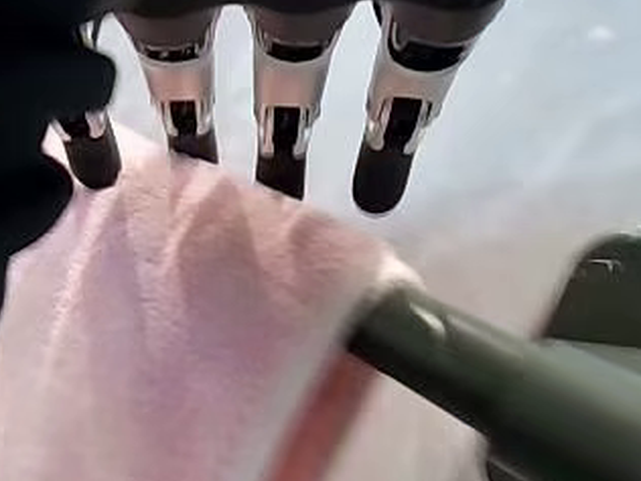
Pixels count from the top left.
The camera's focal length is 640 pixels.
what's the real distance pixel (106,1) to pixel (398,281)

About 3.0 in

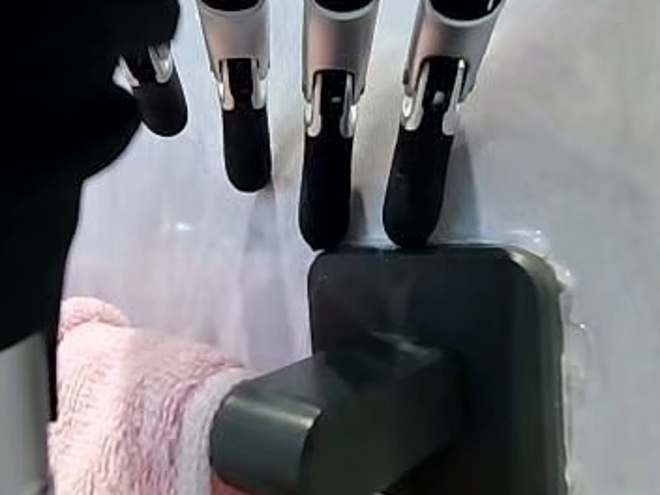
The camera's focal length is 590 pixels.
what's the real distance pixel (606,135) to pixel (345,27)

About 2.6 in

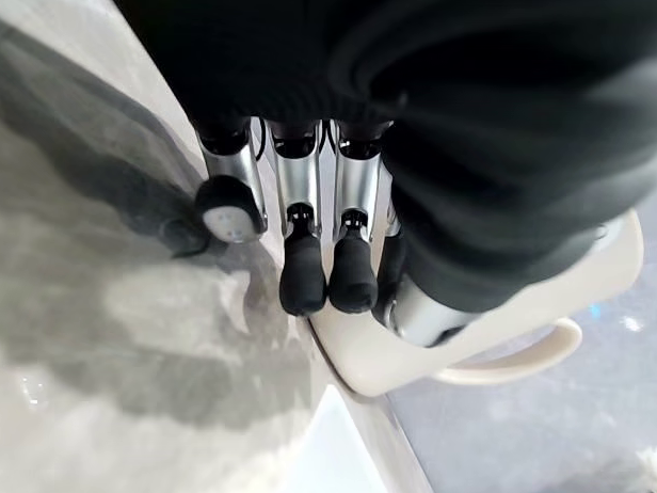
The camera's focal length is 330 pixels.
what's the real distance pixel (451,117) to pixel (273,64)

About 1.2 in

